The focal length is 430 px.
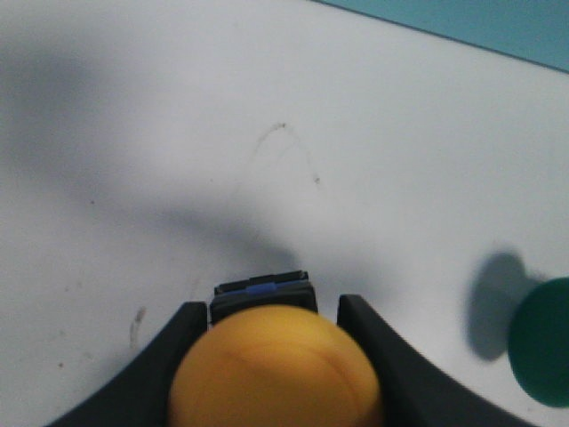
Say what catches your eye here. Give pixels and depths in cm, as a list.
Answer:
- yellow button [276,368]: 6.9 cm

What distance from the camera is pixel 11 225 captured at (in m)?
0.152

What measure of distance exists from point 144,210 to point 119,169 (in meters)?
0.017

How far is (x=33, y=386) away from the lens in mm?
148

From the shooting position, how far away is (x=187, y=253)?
153 millimetres

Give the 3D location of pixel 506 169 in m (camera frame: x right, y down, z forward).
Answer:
(0.080, -0.009, 0.159)

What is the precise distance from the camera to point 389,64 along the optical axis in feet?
0.526

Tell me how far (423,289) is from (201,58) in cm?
11.5

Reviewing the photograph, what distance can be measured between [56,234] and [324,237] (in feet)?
0.306

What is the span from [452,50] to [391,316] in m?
0.098

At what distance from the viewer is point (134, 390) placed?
6.8 centimetres

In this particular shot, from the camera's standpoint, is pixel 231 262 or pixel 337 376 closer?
pixel 337 376

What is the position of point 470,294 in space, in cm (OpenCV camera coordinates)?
(6.5, 3.5, 15.4)

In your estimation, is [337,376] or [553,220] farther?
[553,220]

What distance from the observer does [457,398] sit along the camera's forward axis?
6.4 centimetres

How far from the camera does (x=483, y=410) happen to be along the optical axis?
62 mm

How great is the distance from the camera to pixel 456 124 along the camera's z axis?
0.524ft
